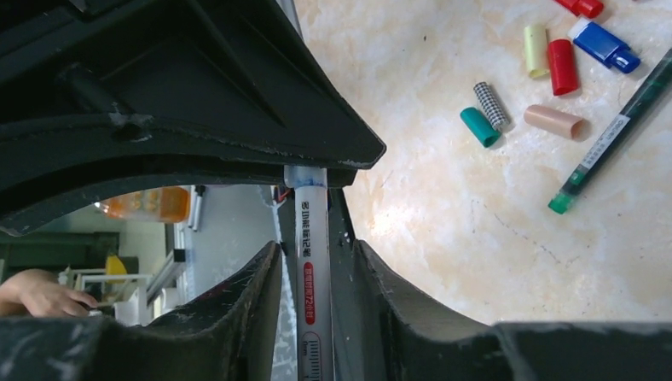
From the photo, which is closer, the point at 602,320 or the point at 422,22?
the point at 602,320

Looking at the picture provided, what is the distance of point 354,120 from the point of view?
0.131 meters

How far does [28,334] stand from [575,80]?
255mm

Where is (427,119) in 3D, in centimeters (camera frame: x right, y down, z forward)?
(7.4, -5.7, 30.0)

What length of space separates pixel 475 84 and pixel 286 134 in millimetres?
199

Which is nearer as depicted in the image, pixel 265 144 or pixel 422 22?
pixel 265 144

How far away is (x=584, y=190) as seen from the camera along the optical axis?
20.7cm

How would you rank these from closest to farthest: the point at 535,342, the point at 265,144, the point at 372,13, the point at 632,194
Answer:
the point at 535,342, the point at 265,144, the point at 632,194, the point at 372,13

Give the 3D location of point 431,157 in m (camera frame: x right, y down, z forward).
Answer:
(0.075, -0.026, 0.294)

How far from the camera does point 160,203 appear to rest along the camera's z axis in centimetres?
72.6

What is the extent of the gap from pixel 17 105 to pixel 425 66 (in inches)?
11.02

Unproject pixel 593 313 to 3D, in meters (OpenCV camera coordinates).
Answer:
(0.138, 0.066, 0.197)

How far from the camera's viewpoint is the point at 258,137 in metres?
0.115

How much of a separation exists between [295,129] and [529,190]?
0.174 meters

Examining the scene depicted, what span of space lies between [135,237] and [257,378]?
18.097 ft

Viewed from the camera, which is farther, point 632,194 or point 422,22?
point 422,22

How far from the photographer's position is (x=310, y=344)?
11.1 cm

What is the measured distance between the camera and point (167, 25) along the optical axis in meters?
0.108

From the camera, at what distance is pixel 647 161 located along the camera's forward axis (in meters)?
0.186

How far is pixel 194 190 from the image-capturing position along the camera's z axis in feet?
2.370

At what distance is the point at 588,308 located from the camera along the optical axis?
199 mm

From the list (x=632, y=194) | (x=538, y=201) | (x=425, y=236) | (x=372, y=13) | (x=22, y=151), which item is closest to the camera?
(x=22, y=151)
